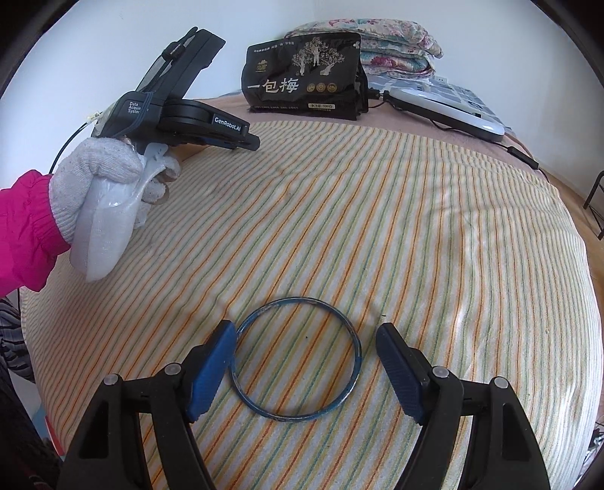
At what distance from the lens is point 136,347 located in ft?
0.392

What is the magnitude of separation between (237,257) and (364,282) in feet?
0.281

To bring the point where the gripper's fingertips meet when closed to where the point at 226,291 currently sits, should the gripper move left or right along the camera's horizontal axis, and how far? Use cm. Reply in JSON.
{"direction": "left", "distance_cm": 5.0}

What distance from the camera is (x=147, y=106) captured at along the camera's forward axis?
0.102 metres

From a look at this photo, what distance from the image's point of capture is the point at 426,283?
0.129 m

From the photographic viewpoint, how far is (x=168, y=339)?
123mm

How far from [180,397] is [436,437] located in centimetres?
7.8

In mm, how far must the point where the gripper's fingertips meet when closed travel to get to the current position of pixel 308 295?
18

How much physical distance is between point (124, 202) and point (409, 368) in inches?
7.71

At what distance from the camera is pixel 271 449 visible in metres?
0.083

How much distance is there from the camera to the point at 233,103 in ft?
1.565

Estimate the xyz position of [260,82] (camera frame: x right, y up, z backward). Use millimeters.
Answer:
(-82, 337, -334)

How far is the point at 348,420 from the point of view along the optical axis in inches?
3.53

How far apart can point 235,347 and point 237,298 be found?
0.105 ft

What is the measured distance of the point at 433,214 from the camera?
0.528 ft

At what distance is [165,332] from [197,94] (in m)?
0.871

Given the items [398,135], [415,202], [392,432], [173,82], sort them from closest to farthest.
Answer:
[392,432] → [173,82] → [415,202] → [398,135]

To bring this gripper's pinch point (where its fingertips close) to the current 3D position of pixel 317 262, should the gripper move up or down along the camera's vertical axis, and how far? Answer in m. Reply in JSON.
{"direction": "up", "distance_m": 0.036}

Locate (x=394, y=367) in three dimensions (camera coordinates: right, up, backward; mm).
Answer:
(36, -42, -80)

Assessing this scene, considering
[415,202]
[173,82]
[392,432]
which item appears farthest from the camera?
[415,202]

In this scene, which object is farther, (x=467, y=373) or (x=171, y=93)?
(x=171, y=93)

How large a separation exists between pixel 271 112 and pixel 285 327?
0.406 metres

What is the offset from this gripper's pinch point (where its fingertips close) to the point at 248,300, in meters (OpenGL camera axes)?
(-0.034, 0.013, -0.007)

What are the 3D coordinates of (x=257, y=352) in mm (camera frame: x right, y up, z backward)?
(-25, -49, -116)

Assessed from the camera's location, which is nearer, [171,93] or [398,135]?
[171,93]

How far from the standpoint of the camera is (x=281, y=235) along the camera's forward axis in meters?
0.164

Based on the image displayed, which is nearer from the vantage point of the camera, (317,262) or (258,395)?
(258,395)
